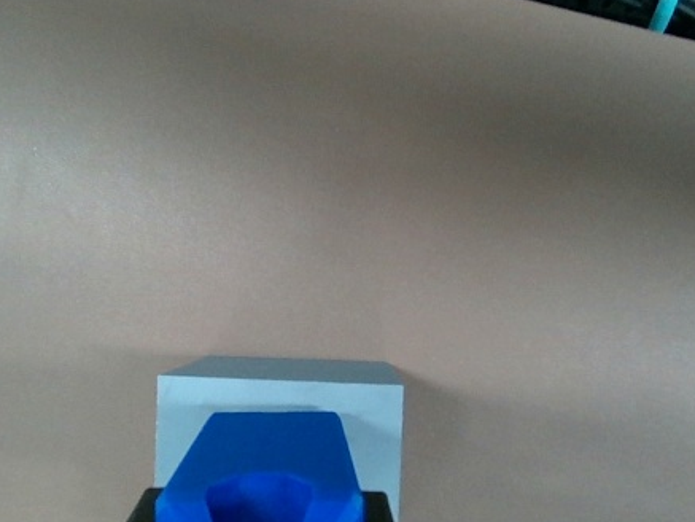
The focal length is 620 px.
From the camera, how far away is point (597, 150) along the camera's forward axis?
0.308 metres

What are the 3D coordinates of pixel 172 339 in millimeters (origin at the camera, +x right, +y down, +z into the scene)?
(-87, 39, 297)

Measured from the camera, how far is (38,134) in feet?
0.995

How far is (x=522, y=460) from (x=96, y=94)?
278 millimetres

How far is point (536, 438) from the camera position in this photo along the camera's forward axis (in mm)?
297

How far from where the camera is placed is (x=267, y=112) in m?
0.306

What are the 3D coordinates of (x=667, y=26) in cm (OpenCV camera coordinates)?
(16.0, -11.8, 32.3)

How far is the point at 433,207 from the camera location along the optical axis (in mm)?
304

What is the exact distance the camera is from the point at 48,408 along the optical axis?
29.4 cm

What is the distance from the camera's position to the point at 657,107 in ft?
1.015

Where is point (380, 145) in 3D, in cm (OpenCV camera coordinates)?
(1.6, -5.6, 30.6)

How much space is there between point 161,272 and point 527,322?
0.181 metres

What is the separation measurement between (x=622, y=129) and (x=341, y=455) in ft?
0.748

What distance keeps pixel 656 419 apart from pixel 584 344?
0.163ft

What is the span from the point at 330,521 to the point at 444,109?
0.738 ft

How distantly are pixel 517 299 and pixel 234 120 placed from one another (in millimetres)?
164

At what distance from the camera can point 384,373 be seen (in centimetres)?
25.6

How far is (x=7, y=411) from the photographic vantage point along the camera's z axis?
0.962 ft
